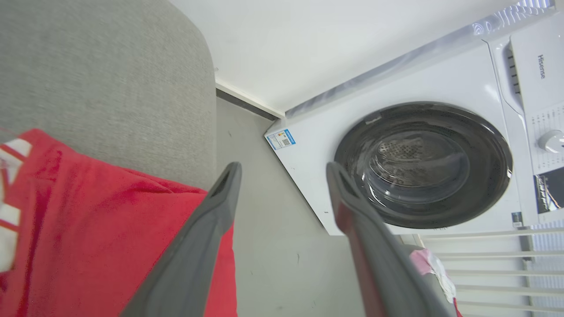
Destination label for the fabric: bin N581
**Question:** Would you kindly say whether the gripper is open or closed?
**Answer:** The gripper is open.

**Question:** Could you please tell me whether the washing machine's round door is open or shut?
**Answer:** Shut

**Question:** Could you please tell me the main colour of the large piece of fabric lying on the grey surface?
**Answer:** Bright red

**Question:** What depth does the camera see the spot at column 260, row 13 at?
**Answer:** It's about 489 millimetres away.

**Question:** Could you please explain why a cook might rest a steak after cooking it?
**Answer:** Resting a steak helps it keep more of its juices when it is cut.

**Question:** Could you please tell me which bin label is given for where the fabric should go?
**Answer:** The fabric should go to bin N581.

**Question:** Answer this for the image: the spot at column 79, row 96 closer to the camera than the spot at column 381, row 182? Answer yes or no.
**Answer:** yes

**Question:** Compare the depth of the white front-loading washing machine at pixel column 423, row 167 and the spot at column 125, row 80. Which is farther?
**Answer:** the white front-loading washing machine at pixel column 423, row 167

**Question:** farther from camera: the garment at pixel column 87, row 219 or the spot at column 425, row 160?
**Answer:** It would be the spot at column 425, row 160.

